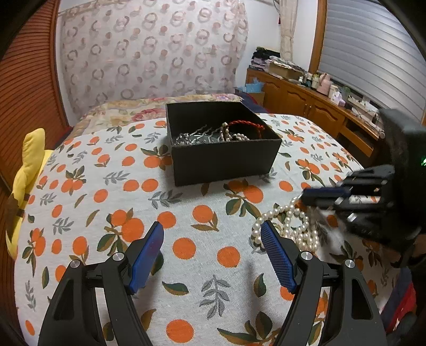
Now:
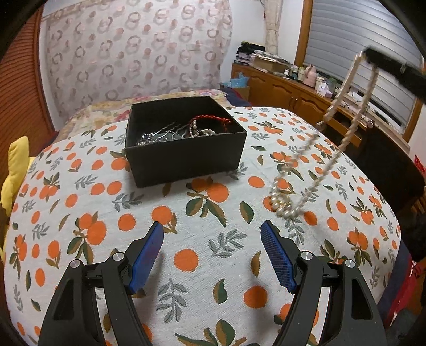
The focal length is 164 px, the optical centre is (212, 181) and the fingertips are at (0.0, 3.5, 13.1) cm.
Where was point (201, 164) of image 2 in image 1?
[238, 166]
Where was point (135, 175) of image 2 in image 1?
[176, 173]
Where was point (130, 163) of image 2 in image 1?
[166, 162]
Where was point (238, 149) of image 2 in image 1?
[272, 155]
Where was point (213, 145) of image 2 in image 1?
[250, 150]
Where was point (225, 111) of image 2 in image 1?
[258, 118]
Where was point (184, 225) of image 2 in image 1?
[225, 224]
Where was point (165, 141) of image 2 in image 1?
[206, 143]
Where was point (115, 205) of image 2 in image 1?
[152, 202]
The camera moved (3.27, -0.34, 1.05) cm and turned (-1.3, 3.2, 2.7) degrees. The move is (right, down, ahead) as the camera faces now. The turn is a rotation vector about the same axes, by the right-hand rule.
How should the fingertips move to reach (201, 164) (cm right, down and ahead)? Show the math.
Same point in image 1: (238, 166)
Lens distortion: small
Corrected for the turn = (238, 166) rotated by (1.3, -3.2, -2.7) degrees = (228, 161)
Shift in x = 228 − 201 = 27 px
Pixels from centre = 228 − 212 = 16 px
Depth = (focal length × move right − pixels from centre × move ahead) ÷ shift = (164 × 3.27 − 16 × 1.05) ÷ 27 = (536.28 − 16.8) ÷ 27 = 519.48 ÷ 27 = 19.2 cm
Right of the camera = (x − centre x) × depth ÷ focal length = (201 − 212) × 19.2 ÷ 164 = -1.3 cm
Down from the camera = (y − centre y) × depth ÷ focal length = (164 − 181) × 19.2 ÷ 164 = -2.0 cm
Offset = (right, down, depth) − fingertips = (-1.3, -2.0, 19.2) − (0.0, 3.5, 13.1) = (-1.3, -5.5, 6.1) cm
Would closing now pinch that exact spot? no
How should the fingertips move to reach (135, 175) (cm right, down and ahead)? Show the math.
Same point in image 1: (176, 173)
Lens distortion: too large to triangulate
Estimated depth ≈ 15.9 cm
Right of the camera ≈ -8.1 cm
Down from the camera ≈ -0.6 cm
Offset = (right, down, depth) − fingertips = (-8.1, -0.6, 15.9) − (0.0, 3.5, 13.1) = (-8.1, -4.1, 2.8) cm
Would closing now pinch that exact spot? no
